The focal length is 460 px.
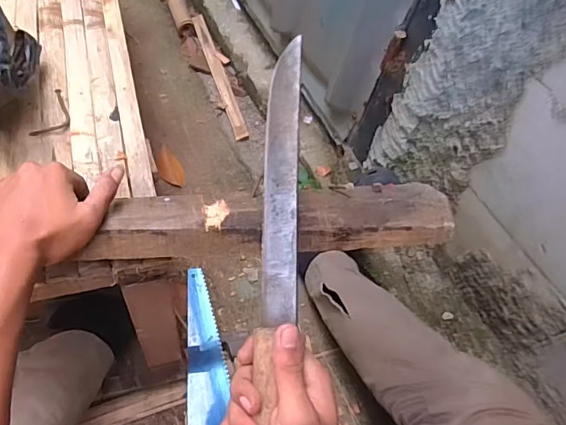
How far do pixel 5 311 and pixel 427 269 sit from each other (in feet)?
2.52

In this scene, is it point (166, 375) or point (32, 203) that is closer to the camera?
point (32, 203)

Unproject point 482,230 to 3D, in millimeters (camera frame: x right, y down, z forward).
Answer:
(307, 29, 787)

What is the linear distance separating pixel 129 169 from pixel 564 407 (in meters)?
0.74

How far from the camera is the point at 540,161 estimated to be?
0.67 metres

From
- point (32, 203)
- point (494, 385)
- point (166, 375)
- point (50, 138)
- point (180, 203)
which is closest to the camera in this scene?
point (32, 203)

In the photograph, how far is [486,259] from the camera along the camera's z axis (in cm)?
79.8

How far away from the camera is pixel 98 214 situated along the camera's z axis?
1.192 feet

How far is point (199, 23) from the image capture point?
1297 millimetres

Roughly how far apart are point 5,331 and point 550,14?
657 mm

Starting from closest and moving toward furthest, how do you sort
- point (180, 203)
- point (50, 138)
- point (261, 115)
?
1. point (180, 203)
2. point (50, 138)
3. point (261, 115)

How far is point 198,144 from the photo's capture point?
1.08 meters

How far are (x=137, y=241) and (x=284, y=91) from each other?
0.595ft

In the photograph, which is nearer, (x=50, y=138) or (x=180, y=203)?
(x=180, y=203)

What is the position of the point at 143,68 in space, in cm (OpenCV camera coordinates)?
(-37.7, -38.5, 117.2)

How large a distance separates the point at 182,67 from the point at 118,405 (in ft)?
2.83

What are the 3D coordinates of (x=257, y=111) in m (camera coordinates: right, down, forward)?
(-0.072, -0.258, 1.165)

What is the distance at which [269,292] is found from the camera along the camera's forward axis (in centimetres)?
36.1

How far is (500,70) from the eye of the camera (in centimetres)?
65.6

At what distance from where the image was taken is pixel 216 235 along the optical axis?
404mm

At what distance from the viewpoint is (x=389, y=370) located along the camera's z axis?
0.67 m

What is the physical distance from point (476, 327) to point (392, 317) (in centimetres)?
23.8
